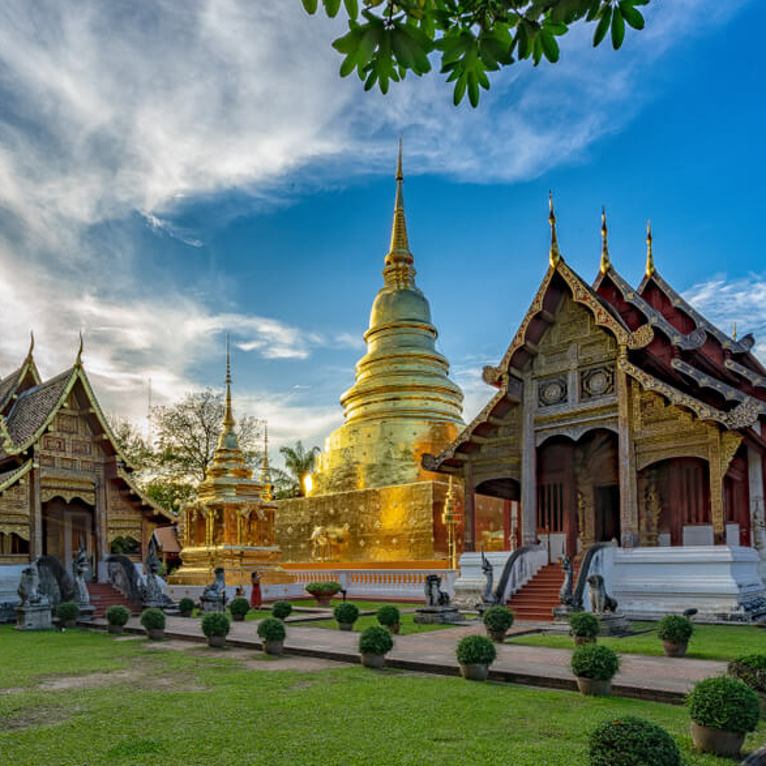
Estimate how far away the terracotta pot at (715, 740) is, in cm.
514.8
